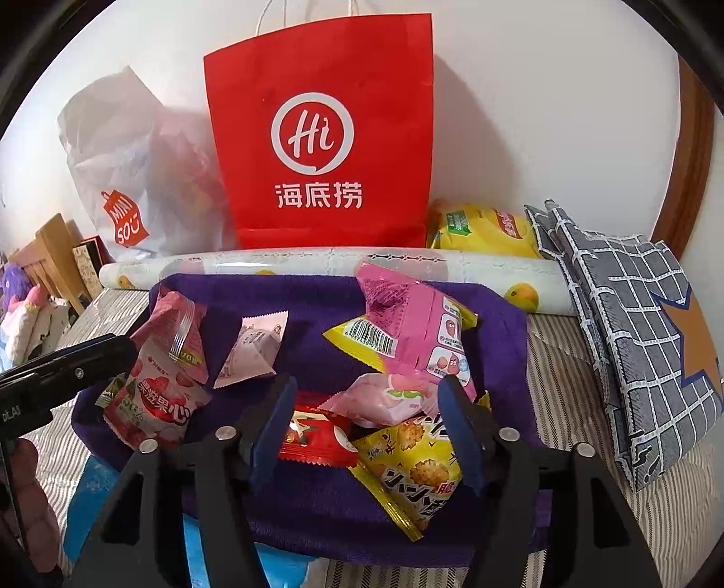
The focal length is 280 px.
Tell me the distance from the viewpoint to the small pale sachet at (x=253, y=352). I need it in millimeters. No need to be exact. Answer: 194 mm
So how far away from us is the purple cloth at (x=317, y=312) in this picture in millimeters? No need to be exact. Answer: 247 mm
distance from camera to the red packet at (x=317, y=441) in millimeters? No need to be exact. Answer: 135 mm
